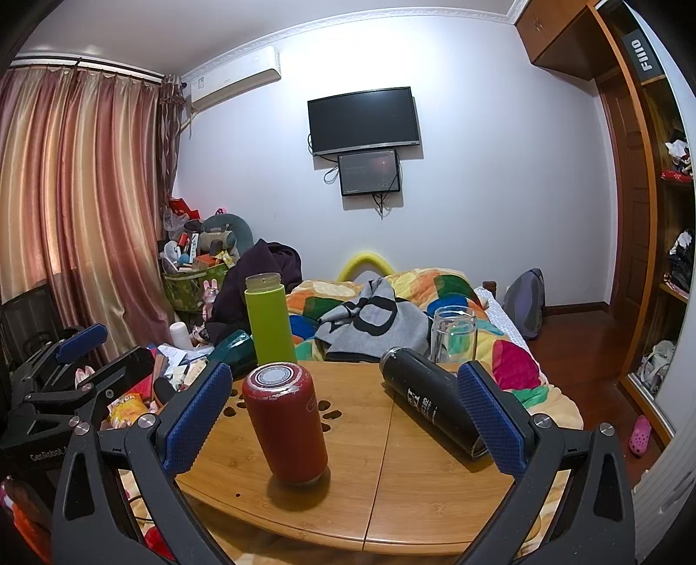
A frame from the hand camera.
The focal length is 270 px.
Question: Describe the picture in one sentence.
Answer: An open gripper faces a wooden table with bottles and a glass on it, in a cluttered bedroom with a colourful bed and screens on the wall.

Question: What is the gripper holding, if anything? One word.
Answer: Nothing

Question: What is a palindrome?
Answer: A palindrome is a word or phrase that reads the same forwards and backwards, such as "level".

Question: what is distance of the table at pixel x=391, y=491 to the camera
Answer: Roughly 21 centimeters.

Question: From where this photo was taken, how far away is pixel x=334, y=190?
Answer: The depth is 182 centimeters.

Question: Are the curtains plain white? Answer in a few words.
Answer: No, they're striped.

